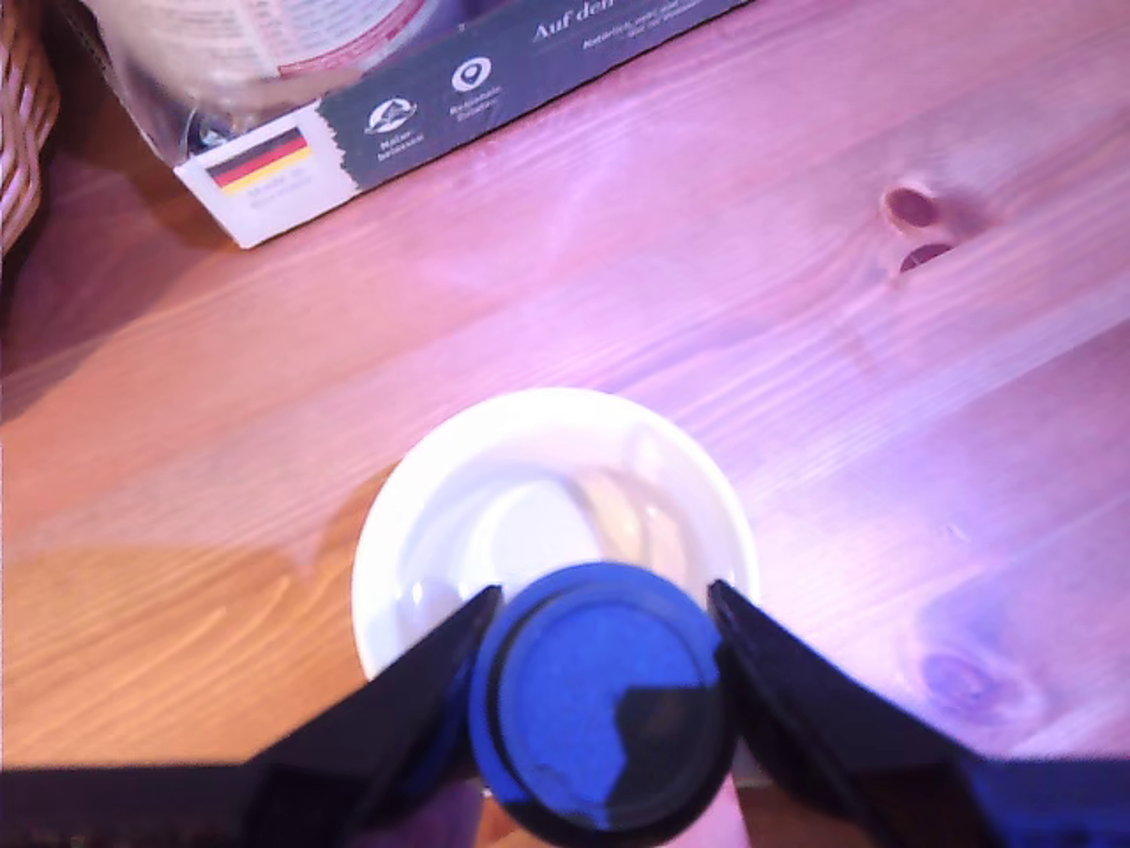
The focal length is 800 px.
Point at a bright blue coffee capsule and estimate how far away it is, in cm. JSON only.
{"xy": [602, 728], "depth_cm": 9.4}
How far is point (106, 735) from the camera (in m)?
0.225
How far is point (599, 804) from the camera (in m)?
0.090
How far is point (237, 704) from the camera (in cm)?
22.8
